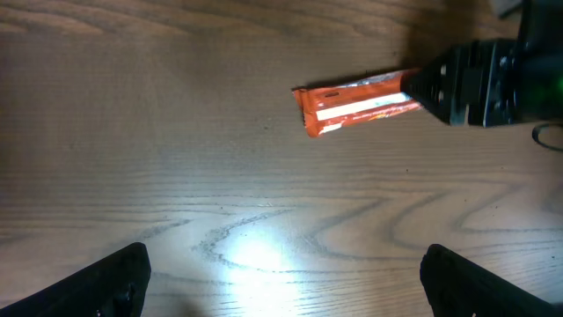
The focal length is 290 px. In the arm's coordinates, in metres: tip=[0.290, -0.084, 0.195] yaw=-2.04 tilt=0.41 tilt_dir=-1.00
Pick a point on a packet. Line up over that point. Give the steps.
Packet: pixel (368, 99)
Going straight down, the gripper lands at: (239, 170)
Offset right in the picture ≈ 0.134 m
Offset up in the picture ≈ 0.075 m
Picture right, in the arm's axes = (cos(yaw), sin(yaw)) = (cos(-2.04), sin(-2.04)) = (-0.452, -0.892)
Picture up, in the arm's axes = (-sin(yaw), cos(yaw)) = (0.892, -0.452)
Move = offset right * picture right + offset up * picture up = 0.134 * (-0.452, -0.892) + 0.075 * (0.892, -0.452) = (0.006, -0.153) m
New position = tip + move = (0.290, -0.084) + (0.006, -0.153) = (0.296, -0.237) m
Length of the move = sqrt(0.006^2 + (-0.153)^2) = 0.153 m
Lined up to begin with (within 0.02 m)? 0.153 >= 0.02, so no
